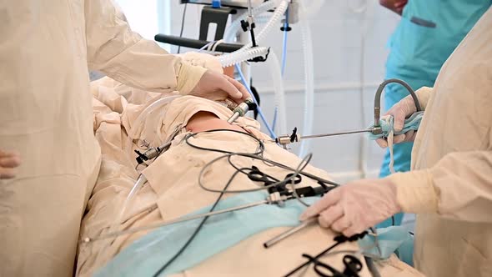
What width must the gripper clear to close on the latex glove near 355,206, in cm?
8 centimeters.
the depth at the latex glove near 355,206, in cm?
124 centimeters.
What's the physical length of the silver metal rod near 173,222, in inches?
13 inches.
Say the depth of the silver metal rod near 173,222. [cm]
129 centimeters.
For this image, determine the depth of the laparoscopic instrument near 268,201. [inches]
51 inches.
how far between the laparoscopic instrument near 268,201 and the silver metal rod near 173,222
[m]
0.16 meters.
